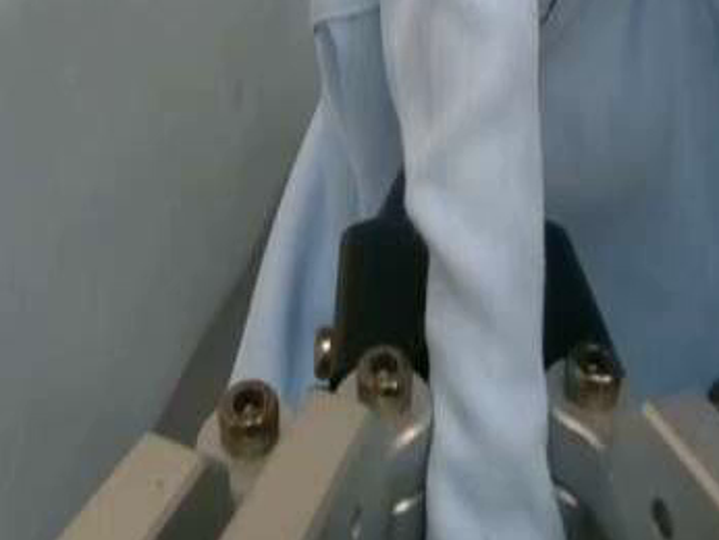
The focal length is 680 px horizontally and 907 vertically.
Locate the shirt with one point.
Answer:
[466,129]

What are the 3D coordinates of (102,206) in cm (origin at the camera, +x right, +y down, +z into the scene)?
(-23.8, -4.5, 62.8)

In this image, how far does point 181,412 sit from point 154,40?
28.8 cm

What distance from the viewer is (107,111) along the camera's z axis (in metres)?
0.613

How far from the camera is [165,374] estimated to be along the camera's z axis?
0.731 metres

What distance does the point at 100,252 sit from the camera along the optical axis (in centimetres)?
63.2

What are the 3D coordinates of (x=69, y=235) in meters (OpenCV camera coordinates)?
(-0.256, -0.023, 0.599)

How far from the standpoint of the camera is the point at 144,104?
65.2cm

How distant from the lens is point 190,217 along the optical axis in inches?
28.67

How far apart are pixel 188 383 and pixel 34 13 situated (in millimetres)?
334

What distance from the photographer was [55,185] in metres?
0.578

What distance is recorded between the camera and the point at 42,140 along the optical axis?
559 millimetres

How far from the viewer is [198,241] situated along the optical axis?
74.7cm

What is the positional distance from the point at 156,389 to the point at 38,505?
0.151 metres
